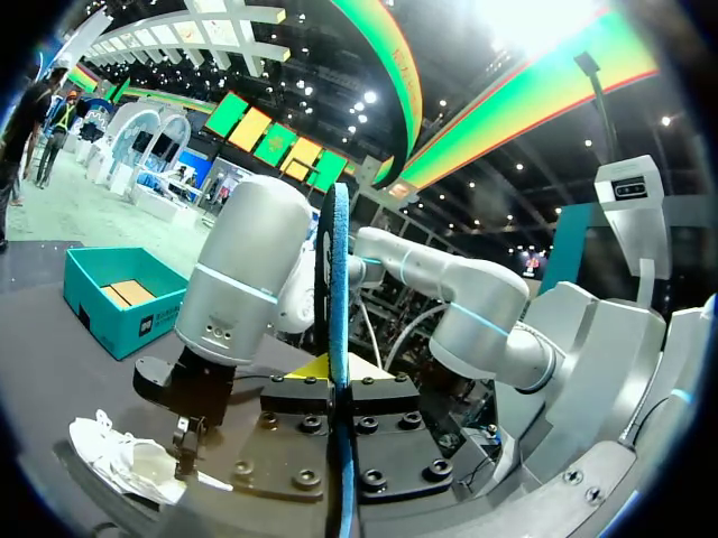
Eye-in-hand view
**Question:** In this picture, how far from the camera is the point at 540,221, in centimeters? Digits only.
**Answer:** 483.5

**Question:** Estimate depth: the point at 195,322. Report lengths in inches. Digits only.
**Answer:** 6.9

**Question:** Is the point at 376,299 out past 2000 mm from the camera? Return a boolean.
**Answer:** true

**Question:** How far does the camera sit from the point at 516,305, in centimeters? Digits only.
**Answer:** 30.0

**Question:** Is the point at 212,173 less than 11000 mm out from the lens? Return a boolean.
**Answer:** true

